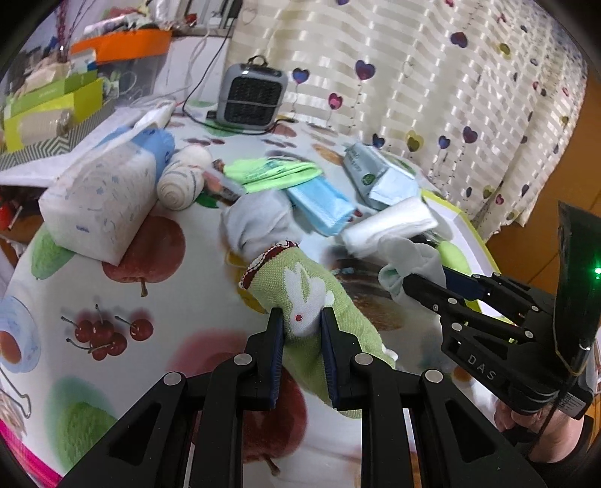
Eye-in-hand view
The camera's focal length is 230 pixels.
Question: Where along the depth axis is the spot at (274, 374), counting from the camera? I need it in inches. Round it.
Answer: 3 in.

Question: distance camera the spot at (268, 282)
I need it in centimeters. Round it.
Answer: 13 cm.

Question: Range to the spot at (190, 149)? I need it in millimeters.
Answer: 215 mm.

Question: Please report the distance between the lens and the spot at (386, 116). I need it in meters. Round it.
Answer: 0.58 m.

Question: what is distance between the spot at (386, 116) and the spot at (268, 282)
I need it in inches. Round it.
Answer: 27 in.

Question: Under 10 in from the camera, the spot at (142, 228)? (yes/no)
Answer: Yes.

